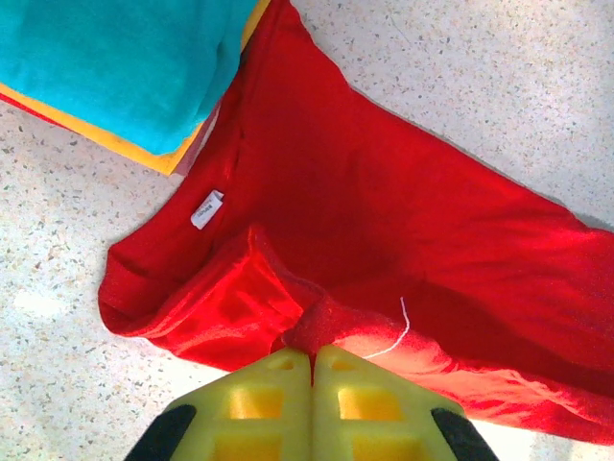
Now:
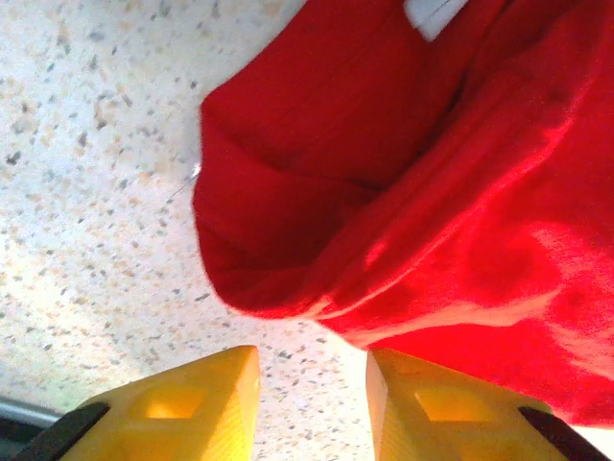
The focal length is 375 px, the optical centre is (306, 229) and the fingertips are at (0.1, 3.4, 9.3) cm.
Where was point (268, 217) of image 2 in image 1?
[137, 295]
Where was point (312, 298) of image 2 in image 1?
[152, 326]
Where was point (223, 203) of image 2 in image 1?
[114, 291]
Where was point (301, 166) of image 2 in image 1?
[152, 275]
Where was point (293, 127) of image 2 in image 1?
[148, 259]
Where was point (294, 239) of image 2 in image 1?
[148, 303]
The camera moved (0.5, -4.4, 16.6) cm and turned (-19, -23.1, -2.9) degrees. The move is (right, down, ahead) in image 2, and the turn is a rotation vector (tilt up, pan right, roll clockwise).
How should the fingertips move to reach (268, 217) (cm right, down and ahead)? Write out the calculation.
Match in image 1: (137, 295)
Lens distortion: small
With the camera's turn undone = (137, 295) rotated by (19, 23.1, 2.9) degrees = (300, 163)
Shift in y = 163 - 217 = -54 px
Pixels from centre = 163 - 229 = -66 px
Depth = (focal length * move down - pixels from centre * move ahead) / shift = (375 * (-4.4) - (-66) * 16.6) / (-54) = (-1650 - (-1095.6)) / (-54) = -554.4 / (-54) = 10.3 cm
Right of the camera = (x - centre x) * depth / focal length = (268 - 306) * 10.3 / 375 = -1.0 cm
Down from the camera = (y - centre y) * depth / focal length = (217 - 229) * 10.3 / 375 = -0.3 cm
From the fingertips = (right, down, depth) - fingertips = (-1.0, -0.3, 10.3) - (0.1, 3.4, 9.3) = (-1.1, -3.7, 1.0) cm
Between the fingers? no
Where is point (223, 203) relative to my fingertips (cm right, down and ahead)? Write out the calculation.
Match in image 1: (114, 291)
Lens distortion: small
With the camera's turn undone = (114, 291) rotated by (19, 23.1, 2.9) degrees = (281, 159)
Shift in x = 281 - 223 = 58 px
Pixels from centre = 281 - 306 = -25 px
Depth = (focal length * move right - pixels from centre * move ahead) / shift = (375 * 0.5 - (-25) * 16.6) / 58 = (187.5 - (-415)) / 58 = 602.5 / 58 = 10.4 cm
Right of the camera = (x - centre x) * depth / focal length = (223 - 306) * 10.4 / 375 = -2.3 cm
Down from the camera = (y - centre y) * depth / focal length = (203 - 229) * 10.4 / 375 = -0.7 cm
From the fingertips = (right, down, depth) - fingertips = (-2.3, -0.7, 10.4) - (0.1, 3.4, 9.3) = (-2.4, -4.1, 1.1) cm
Between the fingers? no
